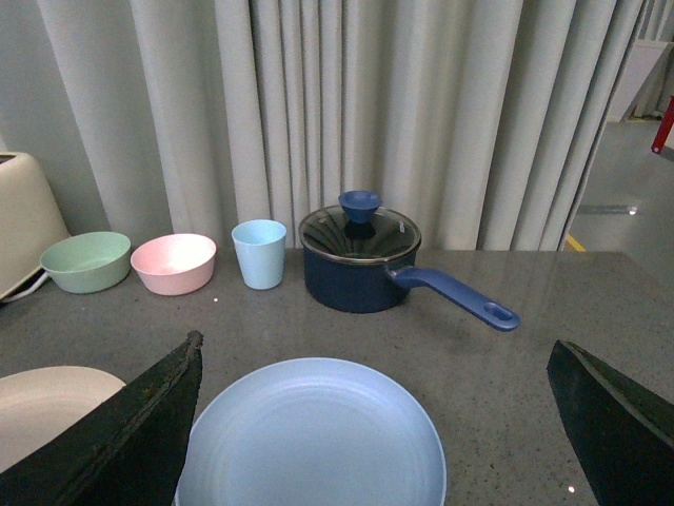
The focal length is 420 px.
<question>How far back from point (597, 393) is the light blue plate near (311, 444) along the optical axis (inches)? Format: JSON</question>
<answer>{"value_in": 12.1}</answer>
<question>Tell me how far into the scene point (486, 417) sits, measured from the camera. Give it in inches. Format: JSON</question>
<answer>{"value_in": 16.7}</answer>
